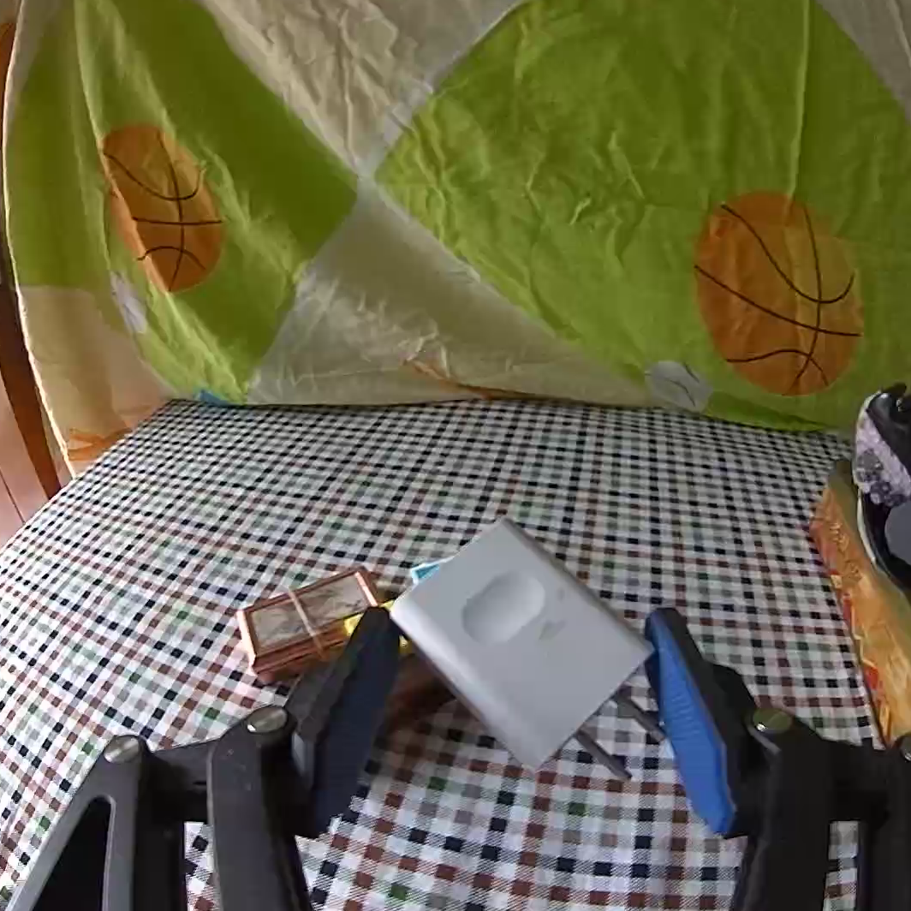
Q: How wide should I open the fingers to get around the white plug adapter?
a. 4.6 cm
b. 3.0 cm
c. 2.0 cm
A: a. 4.6 cm
Q: Let me know the depth of the white plug adapter.
a. 6.6 cm
b. 10.6 cm
A: b. 10.6 cm
Q: Between the brown card box and the basketball-print sheet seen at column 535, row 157, which is at greater depth?
a. the basketball-print sheet
b. the brown card box
A: a. the basketball-print sheet
